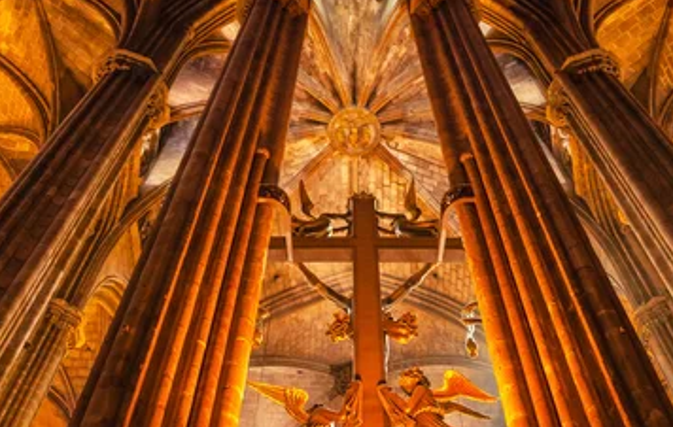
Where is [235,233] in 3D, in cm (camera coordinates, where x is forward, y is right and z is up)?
(697, -86, -17)

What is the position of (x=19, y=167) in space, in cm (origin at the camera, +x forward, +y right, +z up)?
(1365, -526, 78)

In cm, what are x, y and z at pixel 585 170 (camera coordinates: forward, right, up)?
(1220, 373, 64)

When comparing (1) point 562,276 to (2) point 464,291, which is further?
(2) point 464,291

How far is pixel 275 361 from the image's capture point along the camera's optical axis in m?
17.0

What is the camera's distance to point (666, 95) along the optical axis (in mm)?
12735

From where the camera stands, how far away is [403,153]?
1677cm

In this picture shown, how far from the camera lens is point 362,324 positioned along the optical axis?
5631 millimetres

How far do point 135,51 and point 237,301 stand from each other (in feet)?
16.9

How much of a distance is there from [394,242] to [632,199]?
2.96 m

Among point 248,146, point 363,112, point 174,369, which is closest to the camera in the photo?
point 174,369

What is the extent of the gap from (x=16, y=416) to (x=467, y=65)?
633 cm

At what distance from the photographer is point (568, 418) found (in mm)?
5338

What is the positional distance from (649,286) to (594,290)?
5012mm

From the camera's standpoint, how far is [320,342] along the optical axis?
687 inches

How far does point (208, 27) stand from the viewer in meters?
11.5

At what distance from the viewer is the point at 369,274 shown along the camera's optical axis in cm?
612

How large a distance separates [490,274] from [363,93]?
9.84 meters

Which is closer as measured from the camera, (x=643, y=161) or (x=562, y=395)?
(x=562, y=395)

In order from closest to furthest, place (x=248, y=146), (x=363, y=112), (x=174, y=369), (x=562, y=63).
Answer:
(x=174, y=369)
(x=248, y=146)
(x=562, y=63)
(x=363, y=112)

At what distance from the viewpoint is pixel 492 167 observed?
7800 mm

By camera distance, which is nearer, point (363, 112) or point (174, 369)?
point (174, 369)

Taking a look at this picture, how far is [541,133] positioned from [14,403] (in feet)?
32.0
